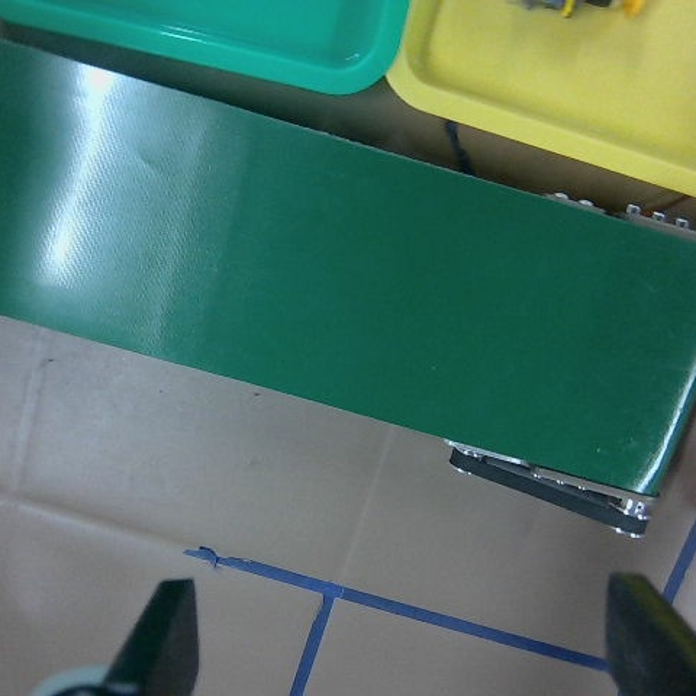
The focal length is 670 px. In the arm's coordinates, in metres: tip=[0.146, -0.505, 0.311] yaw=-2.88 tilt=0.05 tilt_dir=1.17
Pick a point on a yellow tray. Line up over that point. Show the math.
Yellow tray: at (682, 97)
Spot straight below the gripper: (383, 392)
Error right in the picture ≈ 0.191 m
Error up in the picture ≈ 0.175 m
Picture right, in the arm's axes = (cos(yaw), sin(yaw)) = (cos(-2.88), sin(-2.88)) = (-0.966, -0.259)
Picture up, in the arm's axes = (-sin(yaw), cos(yaw)) = (0.259, -0.966)
Move = error right × picture right + error up × picture up = 0.191 × (-0.966, -0.259) + 0.175 × (0.259, -0.966) = (-0.139, -0.219) m
Goal = tip + move = (0.146, -0.505) + (-0.139, -0.219) = (0.007, -0.724) m
Distance to move = √((-0.139)² + (-0.219)²) = 0.259 m
Lined up before moving (within 0.02 m)? 0.259 ≥ 0.02, so no
